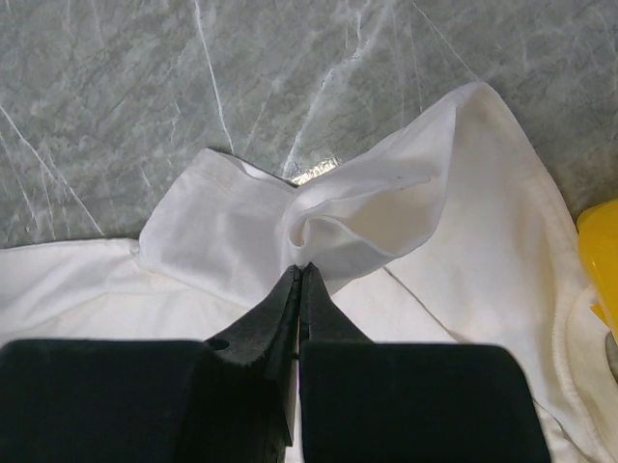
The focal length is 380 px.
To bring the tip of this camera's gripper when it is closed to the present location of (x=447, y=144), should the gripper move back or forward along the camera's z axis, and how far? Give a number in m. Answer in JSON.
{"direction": "forward", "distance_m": 0.027}

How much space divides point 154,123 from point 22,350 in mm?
259

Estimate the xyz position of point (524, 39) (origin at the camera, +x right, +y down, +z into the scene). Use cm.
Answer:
(10.6, -9.7, 19.2)

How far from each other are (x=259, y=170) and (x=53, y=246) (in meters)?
0.201

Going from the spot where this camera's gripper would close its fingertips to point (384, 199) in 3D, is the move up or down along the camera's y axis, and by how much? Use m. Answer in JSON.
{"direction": "up", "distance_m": 0.032}

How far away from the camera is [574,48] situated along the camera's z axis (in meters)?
0.187

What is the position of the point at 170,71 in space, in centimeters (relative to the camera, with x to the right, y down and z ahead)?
(-9.7, -10.5, 25.0)

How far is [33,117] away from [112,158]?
7.7 cm

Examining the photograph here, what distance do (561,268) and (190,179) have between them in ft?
0.779

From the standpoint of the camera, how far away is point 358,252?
0.499ft

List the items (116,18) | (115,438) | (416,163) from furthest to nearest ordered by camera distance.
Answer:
1. (116,18)
2. (416,163)
3. (115,438)

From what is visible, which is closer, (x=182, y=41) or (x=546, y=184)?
(x=546, y=184)

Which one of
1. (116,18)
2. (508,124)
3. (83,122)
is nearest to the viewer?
(508,124)

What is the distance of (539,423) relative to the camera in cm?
3.1

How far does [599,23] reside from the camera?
18.2cm

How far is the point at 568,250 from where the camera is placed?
20.9 cm

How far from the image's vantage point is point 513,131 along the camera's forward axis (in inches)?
7.93

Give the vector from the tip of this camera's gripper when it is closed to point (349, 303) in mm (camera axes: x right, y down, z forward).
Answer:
(27, 31, 104)

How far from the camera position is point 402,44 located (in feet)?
0.684

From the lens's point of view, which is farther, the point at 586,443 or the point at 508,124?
the point at 586,443

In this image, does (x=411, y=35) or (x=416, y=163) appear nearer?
(x=416, y=163)

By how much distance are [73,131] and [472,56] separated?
0.279 meters

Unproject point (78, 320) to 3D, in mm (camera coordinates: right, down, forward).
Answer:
(-207, 80, 328)

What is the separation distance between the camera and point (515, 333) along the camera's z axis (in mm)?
227

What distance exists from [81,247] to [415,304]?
263 mm

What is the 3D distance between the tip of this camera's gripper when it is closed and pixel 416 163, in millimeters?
77

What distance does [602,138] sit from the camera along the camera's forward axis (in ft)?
0.632
